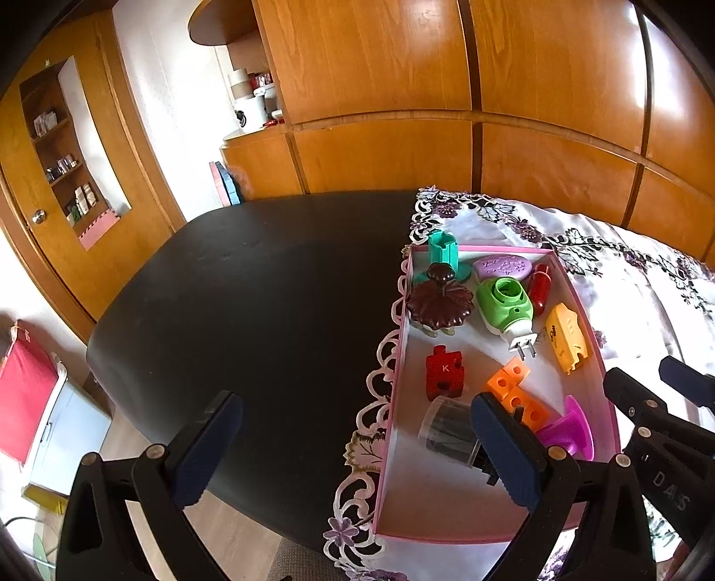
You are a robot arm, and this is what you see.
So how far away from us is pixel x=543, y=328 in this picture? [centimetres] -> 23.5 cm
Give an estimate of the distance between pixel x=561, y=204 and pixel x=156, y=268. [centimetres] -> 91.0 cm
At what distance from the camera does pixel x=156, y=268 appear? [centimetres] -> 51.6 cm
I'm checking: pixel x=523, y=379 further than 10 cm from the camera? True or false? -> True
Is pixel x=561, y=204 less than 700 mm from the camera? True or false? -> True
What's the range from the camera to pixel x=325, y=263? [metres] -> 0.379 m
